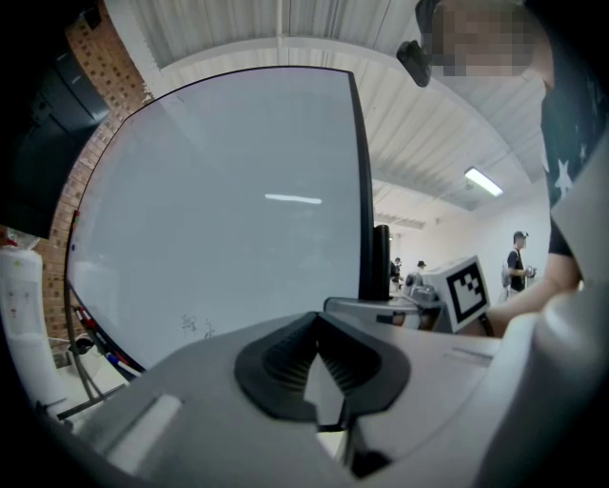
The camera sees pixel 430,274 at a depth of 13.8 centimeters.
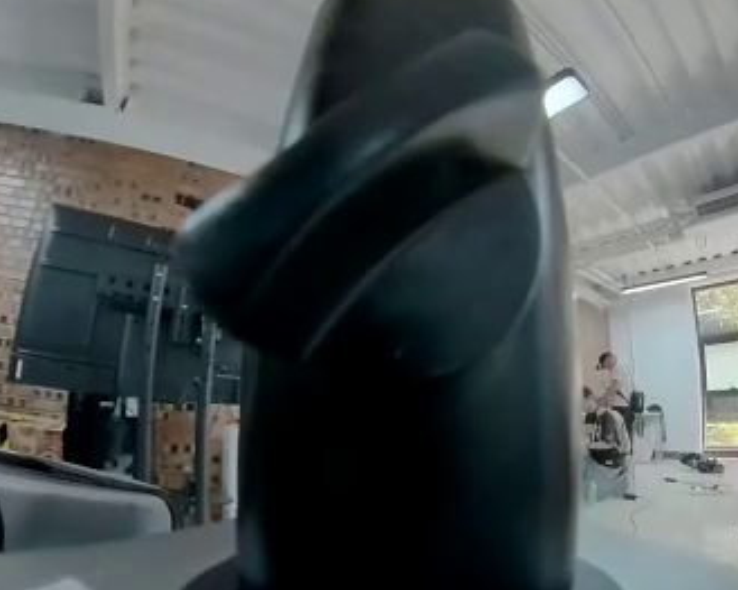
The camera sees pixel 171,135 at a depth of 187.2 centimeters.
